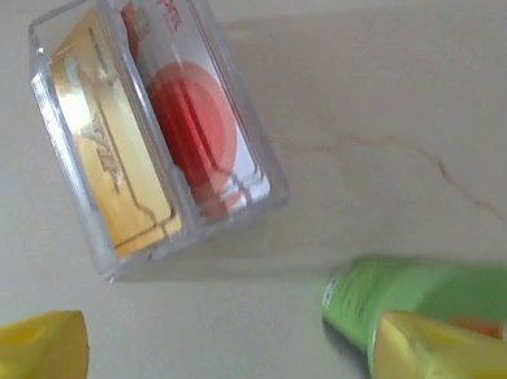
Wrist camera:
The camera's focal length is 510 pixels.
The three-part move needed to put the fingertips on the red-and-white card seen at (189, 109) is 15 mm to the left, 4 mm up and 103 mm forward.
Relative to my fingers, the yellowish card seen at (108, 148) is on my left.
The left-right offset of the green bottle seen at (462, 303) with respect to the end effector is 57 mm to the right.
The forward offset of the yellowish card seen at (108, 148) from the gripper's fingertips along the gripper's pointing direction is 112 mm.
